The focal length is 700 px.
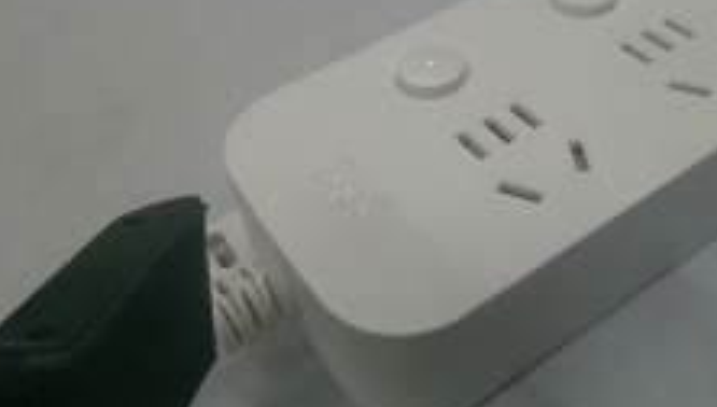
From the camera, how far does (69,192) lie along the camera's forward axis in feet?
0.593

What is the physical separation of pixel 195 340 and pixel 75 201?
0.103m

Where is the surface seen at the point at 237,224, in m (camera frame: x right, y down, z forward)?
(-0.024, 0.004, 0.139)

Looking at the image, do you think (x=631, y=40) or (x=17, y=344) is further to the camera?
(x=631, y=40)

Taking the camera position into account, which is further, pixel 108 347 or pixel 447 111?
pixel 447 111

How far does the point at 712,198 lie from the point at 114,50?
0.571 ft

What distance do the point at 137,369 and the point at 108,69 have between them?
159 mm

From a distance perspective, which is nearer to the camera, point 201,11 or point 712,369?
point 712,369

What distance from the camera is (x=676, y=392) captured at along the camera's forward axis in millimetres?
126

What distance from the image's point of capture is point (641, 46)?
5.48 inches

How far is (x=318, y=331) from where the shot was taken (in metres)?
0.121

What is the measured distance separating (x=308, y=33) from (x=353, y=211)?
105 mm

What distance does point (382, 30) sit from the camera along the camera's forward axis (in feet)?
0.681

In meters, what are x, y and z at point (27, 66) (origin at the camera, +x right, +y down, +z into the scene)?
(-0.101, -0.042, 0.219)

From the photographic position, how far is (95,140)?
7.57 inches

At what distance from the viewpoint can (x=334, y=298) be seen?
11.0 cm

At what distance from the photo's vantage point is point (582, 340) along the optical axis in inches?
5.30

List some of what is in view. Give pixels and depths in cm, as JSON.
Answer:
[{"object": "strip", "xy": [631, 95], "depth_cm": 13.0}]
